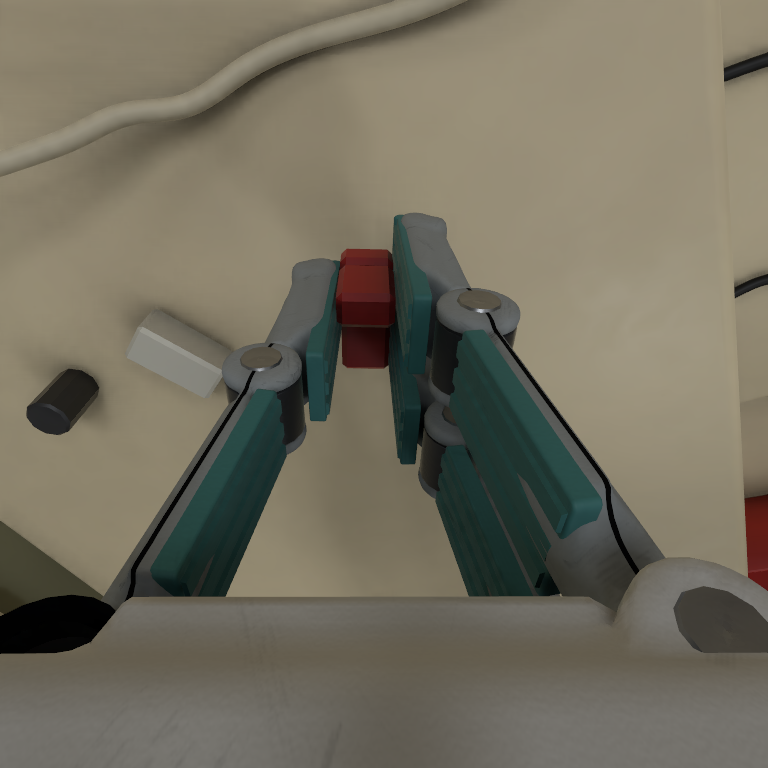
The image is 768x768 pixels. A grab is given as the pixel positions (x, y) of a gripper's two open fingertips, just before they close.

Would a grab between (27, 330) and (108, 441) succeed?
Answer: Yes

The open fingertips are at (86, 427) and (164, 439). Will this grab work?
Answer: No

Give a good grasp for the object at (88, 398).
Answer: [[29, 361], [115, 417]]

